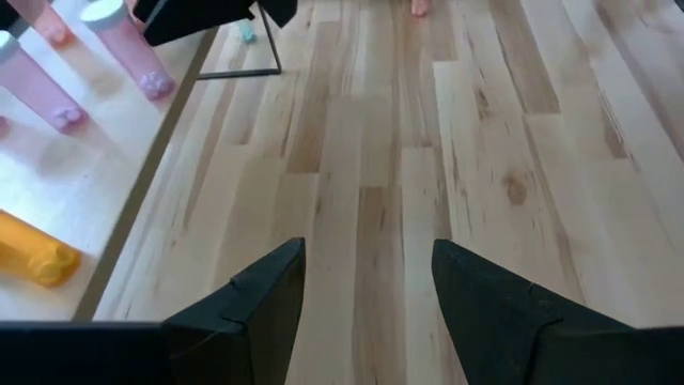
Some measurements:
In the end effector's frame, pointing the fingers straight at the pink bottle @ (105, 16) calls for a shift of 157 mm left and 87 mm up.
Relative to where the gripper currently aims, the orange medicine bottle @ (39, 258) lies 160 mm left and 31 mm down.
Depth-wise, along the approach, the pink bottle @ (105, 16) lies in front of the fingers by 136 mm.
